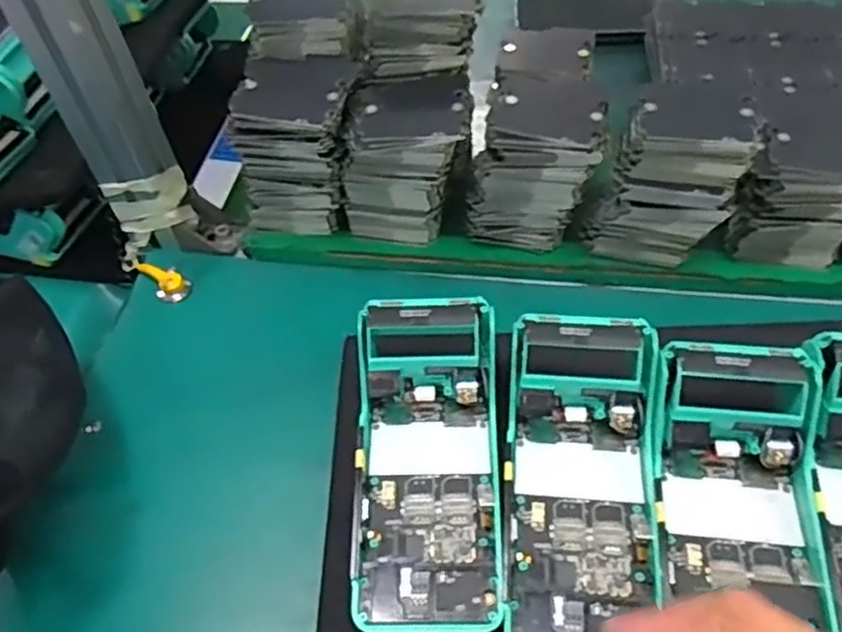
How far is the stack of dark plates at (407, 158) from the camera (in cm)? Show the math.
Edges: (407, 80), (407, 243)
Physical span ≈ 11.1 cm
Span in pixels = 243 - 80 = 163 px
Focal length ≈ 670 px
Depth = focal length * physical span / span in pixels = 670 * 11.1 / 163 = 45.6 cm
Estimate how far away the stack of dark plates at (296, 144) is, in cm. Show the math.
Edges: (310, 56), (310, 234)
Physical span ≈ 12.4 cm
Span in pixels = 234 - 56 = 178 px
Depth = focal length * physical span / span in pixels = 670 * 12.4 / 178 = 46.7 cm
